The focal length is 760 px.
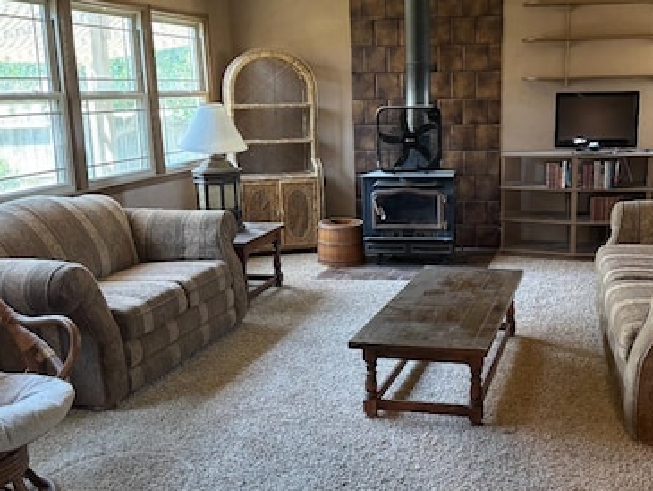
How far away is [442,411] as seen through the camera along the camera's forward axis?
10.4ft

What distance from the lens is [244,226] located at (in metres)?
5.42

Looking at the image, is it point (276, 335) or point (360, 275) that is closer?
point (276, 335)

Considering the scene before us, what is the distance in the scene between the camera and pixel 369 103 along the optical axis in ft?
23.0

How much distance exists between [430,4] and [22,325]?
460 centimetres

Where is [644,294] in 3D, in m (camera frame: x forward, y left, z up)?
(3.39, -1.49, -0.23)

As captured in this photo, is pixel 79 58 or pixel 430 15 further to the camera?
pixel 430 15

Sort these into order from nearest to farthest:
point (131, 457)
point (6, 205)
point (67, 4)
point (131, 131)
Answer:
point (131, 457)
point (6, 205)
point (67, 4)
point (131, 131)

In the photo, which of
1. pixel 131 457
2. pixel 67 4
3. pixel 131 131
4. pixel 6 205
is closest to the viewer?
pixel 131 457

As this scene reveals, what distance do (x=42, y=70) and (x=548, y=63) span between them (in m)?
4.03

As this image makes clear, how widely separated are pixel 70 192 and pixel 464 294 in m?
2.76

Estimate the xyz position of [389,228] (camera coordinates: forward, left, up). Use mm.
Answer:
(6342, -533, 142)

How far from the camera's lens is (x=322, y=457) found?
2.98 meters

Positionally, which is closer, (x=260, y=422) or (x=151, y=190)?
(x=260, y=422)

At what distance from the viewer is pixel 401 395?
11.6 ft

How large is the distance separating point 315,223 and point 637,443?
4.25 meters

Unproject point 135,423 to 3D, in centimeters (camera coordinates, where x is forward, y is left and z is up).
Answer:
(343, 83, -78)

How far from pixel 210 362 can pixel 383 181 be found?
265cm

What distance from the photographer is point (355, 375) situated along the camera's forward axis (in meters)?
3.83

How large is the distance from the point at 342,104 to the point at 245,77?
2.96ft

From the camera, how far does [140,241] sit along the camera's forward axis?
192 inches

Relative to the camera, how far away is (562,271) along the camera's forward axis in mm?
5824

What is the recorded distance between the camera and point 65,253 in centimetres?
420
